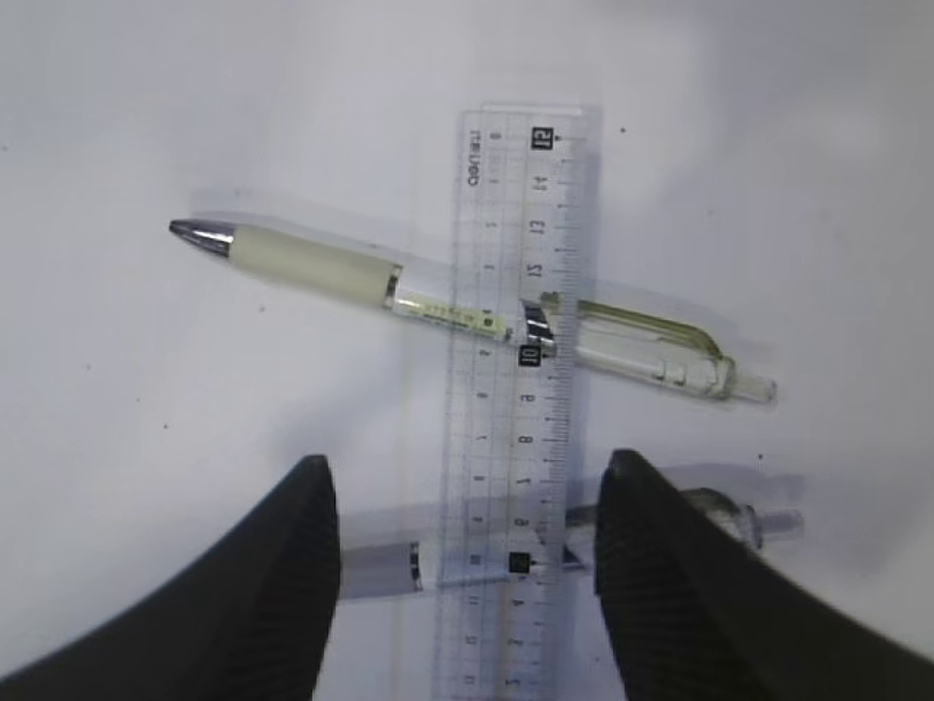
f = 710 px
need to line the fingers up with the cream-grip pen near (620,342), which way, left or right?
(A) left (B) right
Answer: (B)
Along the line the hand is pointing, how far ahead of the fingertips does the cream-grip pen near (620,342) lie?
(A) 5.4 centimetres (B) 10.8 centimetres
Answer: (A)
